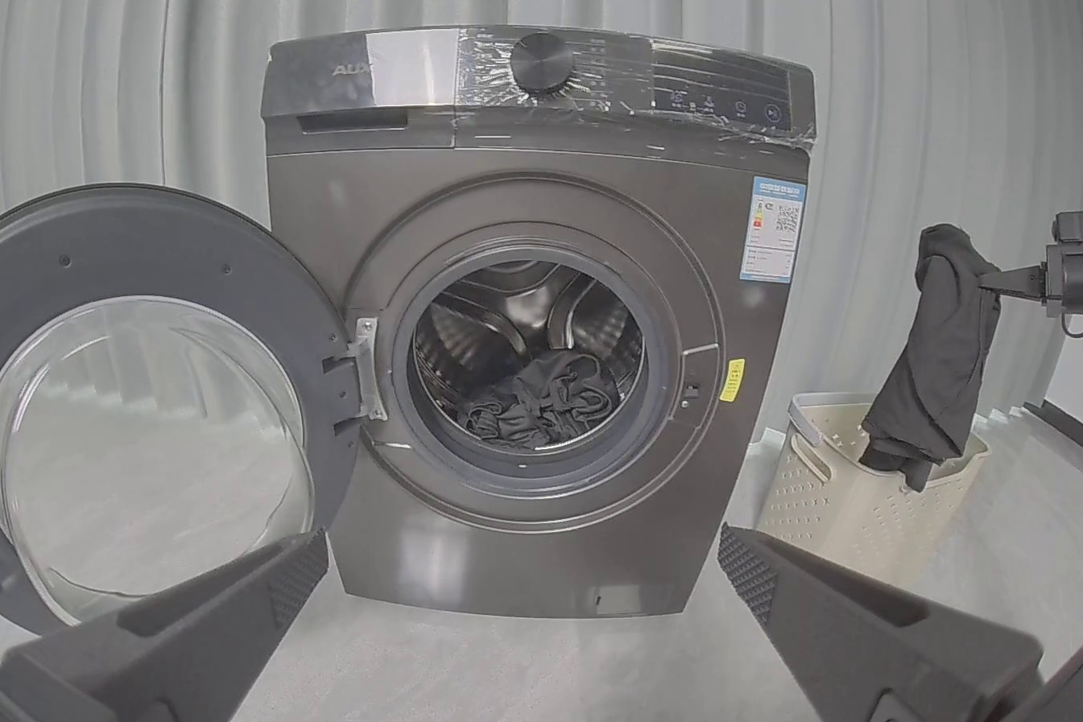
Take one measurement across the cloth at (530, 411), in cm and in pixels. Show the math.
Actual size ≈ 22.1 cm
Edges: (482, 439), (607, 369)
Apparent size = √((607 − 482)² + (439 − 369)²) = 143 px
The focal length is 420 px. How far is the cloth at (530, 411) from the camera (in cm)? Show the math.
Depth = focal length × actual size ÷ apparent size = 420 × 22.1 ÷ 143 = 64.9 cm
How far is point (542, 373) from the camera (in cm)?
68.3
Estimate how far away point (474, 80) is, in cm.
36.4
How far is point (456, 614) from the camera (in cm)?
62.9
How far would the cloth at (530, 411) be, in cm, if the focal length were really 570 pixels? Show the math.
Depth = focal length × actual size ÷ apparent size = 570 × 22.1 ÷ 143 = 88.1 cm
